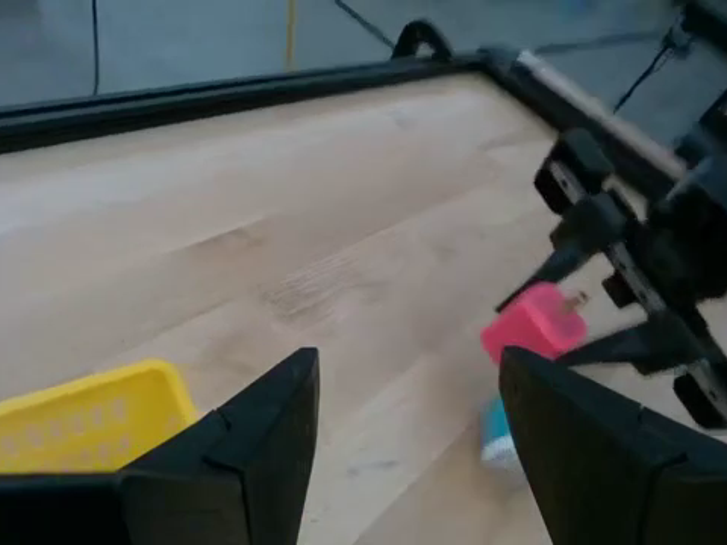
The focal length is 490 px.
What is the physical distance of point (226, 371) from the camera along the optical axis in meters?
0.255

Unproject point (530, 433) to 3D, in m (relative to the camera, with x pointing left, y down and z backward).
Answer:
(-0.031, 0.030, -0.090)

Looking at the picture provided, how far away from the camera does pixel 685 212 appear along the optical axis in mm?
257

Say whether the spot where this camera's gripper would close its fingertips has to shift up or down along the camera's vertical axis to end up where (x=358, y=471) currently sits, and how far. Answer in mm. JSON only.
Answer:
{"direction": "down", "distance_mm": 79}

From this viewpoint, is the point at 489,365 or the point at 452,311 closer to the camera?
the point at 489,365

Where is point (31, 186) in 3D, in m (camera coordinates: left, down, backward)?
(0.198, -0.051, -0.290)

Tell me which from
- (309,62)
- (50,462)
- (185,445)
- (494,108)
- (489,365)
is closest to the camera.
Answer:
(185,445)

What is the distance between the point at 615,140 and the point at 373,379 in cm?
49.1

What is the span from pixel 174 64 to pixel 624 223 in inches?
78.15

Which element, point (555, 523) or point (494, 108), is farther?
point (494, 108)

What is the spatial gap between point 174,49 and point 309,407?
86.73 inches

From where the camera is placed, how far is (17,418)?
16.4cm

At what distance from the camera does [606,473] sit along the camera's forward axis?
0.067 metres

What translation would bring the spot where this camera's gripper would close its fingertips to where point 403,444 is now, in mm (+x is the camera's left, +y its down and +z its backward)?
(-11, 72, -152)

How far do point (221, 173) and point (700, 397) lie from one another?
0.333 meters

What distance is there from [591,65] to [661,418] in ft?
13.160

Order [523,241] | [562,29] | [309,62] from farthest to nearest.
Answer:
[562,29]
[309,62]
[523,241]

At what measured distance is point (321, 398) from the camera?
0.263 metres

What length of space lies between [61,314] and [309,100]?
0.296 metres

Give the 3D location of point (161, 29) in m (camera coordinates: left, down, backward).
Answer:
(0.837, -1.005, -2.023)

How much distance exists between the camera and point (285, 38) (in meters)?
2.326

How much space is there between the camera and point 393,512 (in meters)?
0.235

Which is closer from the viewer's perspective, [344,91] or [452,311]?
[452,311]

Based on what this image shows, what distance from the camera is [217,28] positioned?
7.143ft

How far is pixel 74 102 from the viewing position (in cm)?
32.3

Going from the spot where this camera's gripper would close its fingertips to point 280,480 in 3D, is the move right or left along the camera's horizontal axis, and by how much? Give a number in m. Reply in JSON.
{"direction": "left", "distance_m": 0.023}

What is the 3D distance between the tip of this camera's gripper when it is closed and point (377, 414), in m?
0.168
